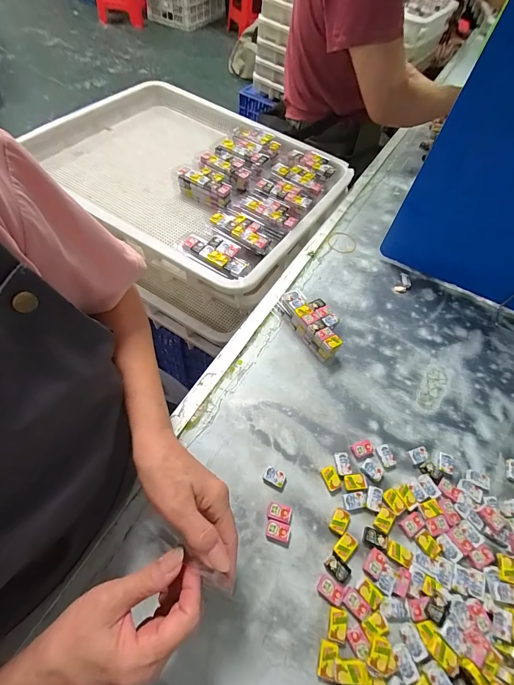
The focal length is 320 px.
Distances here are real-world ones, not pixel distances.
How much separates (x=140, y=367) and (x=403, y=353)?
15.70 inches

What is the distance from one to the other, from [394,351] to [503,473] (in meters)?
0.210

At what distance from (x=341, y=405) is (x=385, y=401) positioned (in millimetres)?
68

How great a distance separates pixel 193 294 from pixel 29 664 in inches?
23.13

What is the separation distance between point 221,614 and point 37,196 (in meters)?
0.419

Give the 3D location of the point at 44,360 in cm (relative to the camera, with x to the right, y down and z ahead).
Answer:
(-15.0, 1.3, 22.5)

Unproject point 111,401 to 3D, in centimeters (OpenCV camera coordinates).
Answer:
(-13.0, 5.3, 28.4)

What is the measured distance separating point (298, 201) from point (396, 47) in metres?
0.345

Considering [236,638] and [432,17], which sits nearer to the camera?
[236,638]

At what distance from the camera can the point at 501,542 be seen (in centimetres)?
37.2

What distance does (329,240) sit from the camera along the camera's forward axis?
0.646m

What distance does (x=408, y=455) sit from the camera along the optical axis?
0.421 metres

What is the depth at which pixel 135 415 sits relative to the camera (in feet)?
0.985

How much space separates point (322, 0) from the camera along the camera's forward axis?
69.6 centimetres

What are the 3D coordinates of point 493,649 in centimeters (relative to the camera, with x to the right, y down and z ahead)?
(23.5, 30.5, 31.5)

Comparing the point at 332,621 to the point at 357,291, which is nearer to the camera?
the point at 332,621

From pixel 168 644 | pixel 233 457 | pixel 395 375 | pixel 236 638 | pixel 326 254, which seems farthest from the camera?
pixel 326 254

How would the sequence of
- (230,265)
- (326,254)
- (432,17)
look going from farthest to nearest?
(432,17) > (326,254) > (230,265)

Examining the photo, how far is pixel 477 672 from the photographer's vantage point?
0.984 ft

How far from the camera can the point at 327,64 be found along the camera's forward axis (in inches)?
29.03

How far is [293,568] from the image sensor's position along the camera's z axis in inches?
13.76

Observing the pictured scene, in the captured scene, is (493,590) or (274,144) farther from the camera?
(274,144)

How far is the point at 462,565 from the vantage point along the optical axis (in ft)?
1.168
